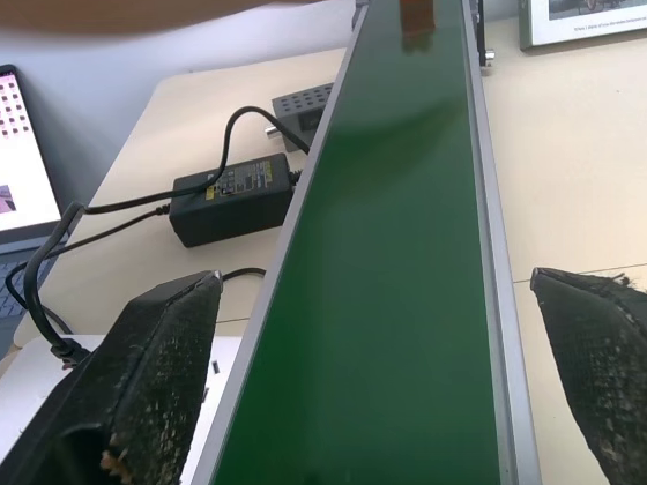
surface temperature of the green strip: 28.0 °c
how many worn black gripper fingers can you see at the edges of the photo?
there are two of them, one on each side.
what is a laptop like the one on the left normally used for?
it's used for computer tasks like browsing, writing or running programs.
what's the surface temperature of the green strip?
28.0 °c
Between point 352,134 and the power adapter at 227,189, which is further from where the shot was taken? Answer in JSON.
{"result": "power adapter at 227,189"}
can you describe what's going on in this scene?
a gripper with two worn dark fingers is over a pale tabletop, with a long green conveyor-like strip with metal edges running between them. to the left there are black cables, a black power brick and part of a laptop, and a framed item is partly visible at the top right.
